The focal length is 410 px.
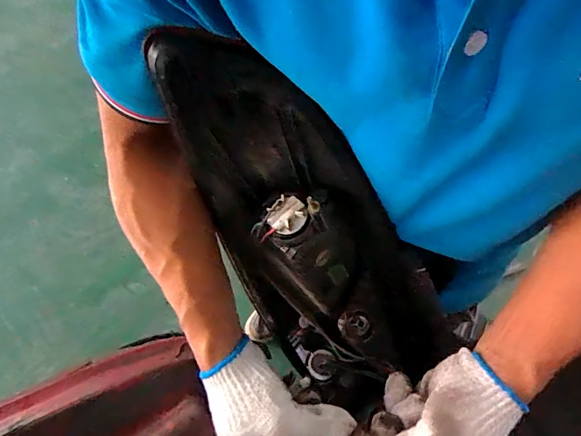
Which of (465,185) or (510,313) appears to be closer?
(465,185)

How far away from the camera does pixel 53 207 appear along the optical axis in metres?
1.514

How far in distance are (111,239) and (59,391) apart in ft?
4.353

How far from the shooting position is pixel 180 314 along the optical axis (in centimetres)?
35.2

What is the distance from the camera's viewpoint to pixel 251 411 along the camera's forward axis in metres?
0.323

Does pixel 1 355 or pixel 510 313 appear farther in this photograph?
pixel 1 355

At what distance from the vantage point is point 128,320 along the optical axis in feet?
4.467

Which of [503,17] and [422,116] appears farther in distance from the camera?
[422,116]

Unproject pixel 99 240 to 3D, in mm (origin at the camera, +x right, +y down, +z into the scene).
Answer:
(-743, 89, 1597)

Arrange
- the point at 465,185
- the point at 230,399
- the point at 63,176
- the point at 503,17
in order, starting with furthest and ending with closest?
1. the point at 63,176
2. the point at 230,399
3. the point at 465,185
4. the point at 503,17

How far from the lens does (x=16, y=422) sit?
0.367 m

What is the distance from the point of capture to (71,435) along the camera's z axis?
36.6 cm

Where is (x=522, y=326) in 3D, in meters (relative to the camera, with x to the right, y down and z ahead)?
(0.189, 0.089, 0.335)

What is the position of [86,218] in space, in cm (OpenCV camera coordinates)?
(-78.8, 0.3, 158.4)

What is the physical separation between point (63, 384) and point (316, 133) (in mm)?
353

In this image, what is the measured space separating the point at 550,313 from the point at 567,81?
20.1cm

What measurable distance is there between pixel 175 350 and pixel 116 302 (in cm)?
98.2

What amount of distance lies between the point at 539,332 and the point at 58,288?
1.556 m

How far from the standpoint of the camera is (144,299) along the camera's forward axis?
1402 mm

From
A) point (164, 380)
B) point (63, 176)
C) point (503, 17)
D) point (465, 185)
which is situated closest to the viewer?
point (503, 17)

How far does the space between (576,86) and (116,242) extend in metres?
1.678

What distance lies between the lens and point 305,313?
45.6 centimetres

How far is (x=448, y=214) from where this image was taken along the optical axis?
342 mm
